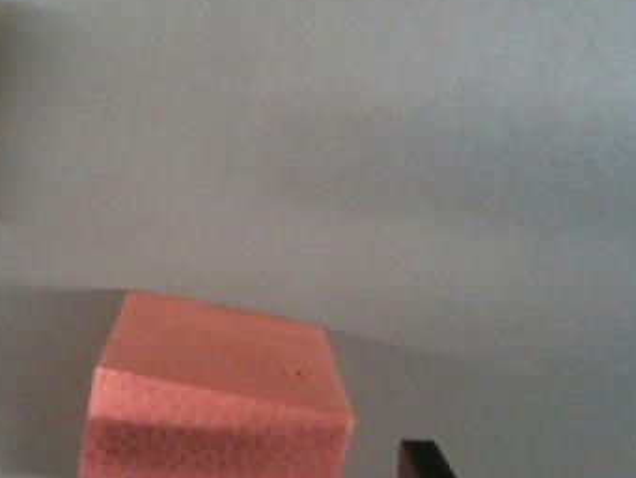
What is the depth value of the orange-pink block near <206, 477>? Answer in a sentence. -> The camera is separated from the orange-pink block near <206, 477> by 16.4 cm.
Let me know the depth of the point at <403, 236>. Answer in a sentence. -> The range from the camera to the point at <403, 236> is 22.1 cm.
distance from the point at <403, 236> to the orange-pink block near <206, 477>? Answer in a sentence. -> Going straight from the point at <403, 236> to the orange-pink block near <206, 477> covers 9.4 cm.
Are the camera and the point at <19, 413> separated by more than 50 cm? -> No.
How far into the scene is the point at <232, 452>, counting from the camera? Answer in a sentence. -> Along the camera's viewing axis, the point at <232, 452> is 16.4 cm out.
